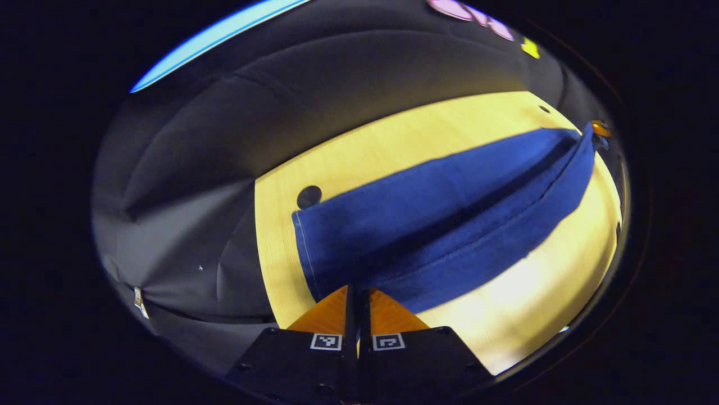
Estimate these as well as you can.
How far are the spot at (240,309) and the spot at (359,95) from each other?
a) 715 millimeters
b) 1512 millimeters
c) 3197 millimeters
a)
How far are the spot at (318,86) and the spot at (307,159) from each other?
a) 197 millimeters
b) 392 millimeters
a)
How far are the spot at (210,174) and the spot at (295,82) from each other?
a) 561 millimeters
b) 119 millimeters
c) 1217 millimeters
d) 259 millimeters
d)
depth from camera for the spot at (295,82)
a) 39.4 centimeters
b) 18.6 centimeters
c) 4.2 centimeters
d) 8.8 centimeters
b)
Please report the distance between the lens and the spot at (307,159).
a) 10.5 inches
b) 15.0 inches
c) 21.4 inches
b)
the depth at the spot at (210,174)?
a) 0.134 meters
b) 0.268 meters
b)
